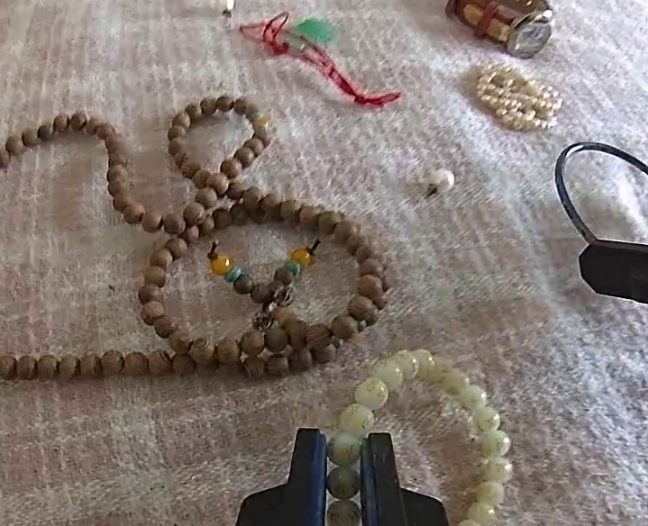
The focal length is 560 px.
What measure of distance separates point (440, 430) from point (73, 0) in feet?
0.854

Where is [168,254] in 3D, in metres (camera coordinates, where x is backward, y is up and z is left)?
(-0.161, 0.003, 0.046)

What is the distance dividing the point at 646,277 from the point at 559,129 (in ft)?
0.368

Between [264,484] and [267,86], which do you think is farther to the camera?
[267,86]

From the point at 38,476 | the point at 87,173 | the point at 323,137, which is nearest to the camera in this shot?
the point at 38,476

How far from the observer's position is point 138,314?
0.506 feet

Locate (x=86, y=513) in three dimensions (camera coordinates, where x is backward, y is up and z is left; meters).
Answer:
(-0.121, -0.062, 0.061)

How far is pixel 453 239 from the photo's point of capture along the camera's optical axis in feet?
0.623

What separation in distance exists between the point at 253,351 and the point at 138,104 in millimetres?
113

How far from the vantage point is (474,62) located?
25.9 centimetres

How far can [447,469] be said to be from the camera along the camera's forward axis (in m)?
0.145

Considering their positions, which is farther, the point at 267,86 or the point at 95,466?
the point at 267,86

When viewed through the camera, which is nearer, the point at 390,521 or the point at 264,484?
the point at 390,521

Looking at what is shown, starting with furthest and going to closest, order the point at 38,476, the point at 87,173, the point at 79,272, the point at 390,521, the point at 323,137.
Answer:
the point at 323,137, the point at 87,173, the point at 79,272, the point at 38,476, the point at 390,521

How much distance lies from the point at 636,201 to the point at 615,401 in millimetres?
106

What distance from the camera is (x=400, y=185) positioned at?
0.656 ft

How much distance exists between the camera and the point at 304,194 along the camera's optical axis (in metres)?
0.190

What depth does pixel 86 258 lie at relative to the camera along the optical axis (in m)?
0.161

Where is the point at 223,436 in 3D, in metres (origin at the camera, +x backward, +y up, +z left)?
(-0.140, -0.045, 0.027)

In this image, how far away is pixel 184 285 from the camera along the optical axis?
16.2cm

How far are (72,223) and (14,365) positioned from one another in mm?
51

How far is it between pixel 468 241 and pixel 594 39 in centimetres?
22.0

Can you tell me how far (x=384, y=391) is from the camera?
134mm
